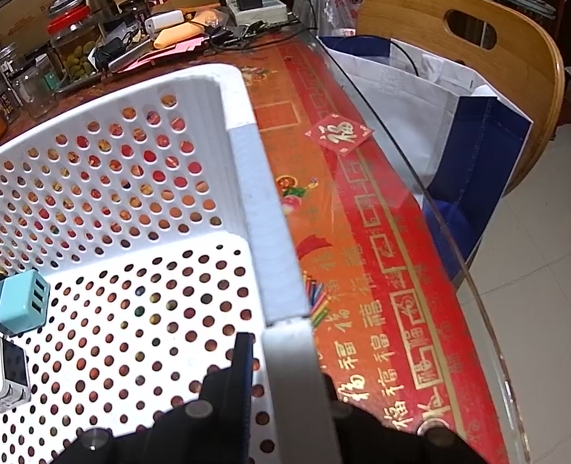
<question>How far apart, point to point, are the white-and-blue bag located at (x=431, y=100) and the light-blue charger cube located at (x=21, y=301) in inches? Just the number.</question>
<answer>17.9</answer>
<question>How far apart, point to point, are point (x=333, y=210) and the white-and-black adapter located at (x=1, y=377) in inches? Just the number.</question>
<answer>10.5</answer>
<question>How far apart, point to point, are point (x=434, y=7) and point (x=61, y=272) in inches? Just the number.</question>
<answer>26.2</answer>
<question>How far apart, point to point, are point (x=350, y=213) and point (x=77, y=33) in inches? Just the number.</question>
<answer>23.1</answer>
<question>How far apart, point to point, are point (x=514, y=150) and point (x=484, y=209) in inches? Just the number.</question>
<answer>3.9</answer>
